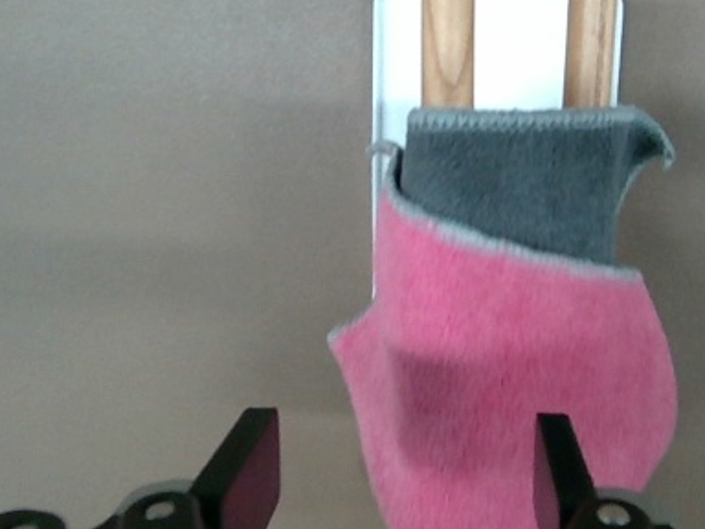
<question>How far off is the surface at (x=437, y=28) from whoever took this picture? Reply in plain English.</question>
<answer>Around 182 mm.</answer>
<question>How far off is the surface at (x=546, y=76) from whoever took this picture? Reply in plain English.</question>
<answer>Around 293 mm.</answer>
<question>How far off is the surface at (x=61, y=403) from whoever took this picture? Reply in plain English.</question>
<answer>Around 377 mm.</answer>
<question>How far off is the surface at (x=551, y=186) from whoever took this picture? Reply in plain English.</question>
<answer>Around 198 mm.</answer>
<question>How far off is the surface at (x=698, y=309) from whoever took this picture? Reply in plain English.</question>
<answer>Around 314 mm.</answer>
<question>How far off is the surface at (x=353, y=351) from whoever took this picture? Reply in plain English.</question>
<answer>Around 270 mm.</answer>
